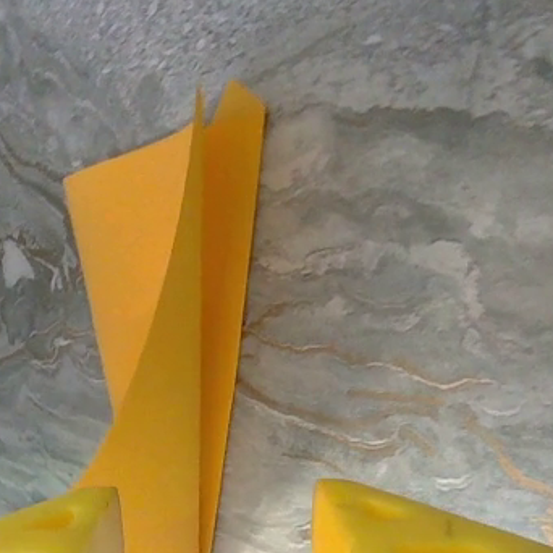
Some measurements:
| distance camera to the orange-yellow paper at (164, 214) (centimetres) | 17.9 |
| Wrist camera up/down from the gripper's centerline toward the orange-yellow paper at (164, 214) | up |
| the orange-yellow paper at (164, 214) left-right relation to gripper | left |
